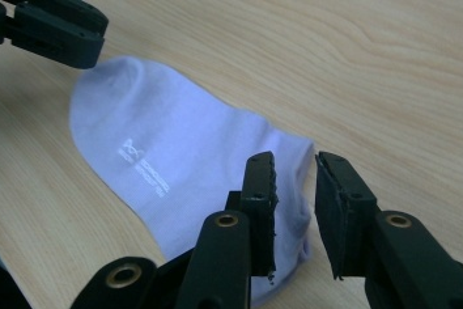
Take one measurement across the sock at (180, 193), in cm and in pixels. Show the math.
Actual size ≈ 9.0 cm
Opposite edges: (156, 241), (226, 105)
Size in the image = √((226 - 156)² + (241 - 105)²) = 153 px
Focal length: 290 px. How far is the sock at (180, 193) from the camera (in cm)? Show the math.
Depth = focal length × actual size / size in the image = 290 × 9.0 / 153 = 17.1 cm
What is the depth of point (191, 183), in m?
0.159
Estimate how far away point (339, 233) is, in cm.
7.9
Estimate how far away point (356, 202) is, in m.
0.073
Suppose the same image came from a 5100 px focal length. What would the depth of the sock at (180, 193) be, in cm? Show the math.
Depth = focal length × actual size / size in the image = 5100 × 9.0 / 153 = 300.0 cm
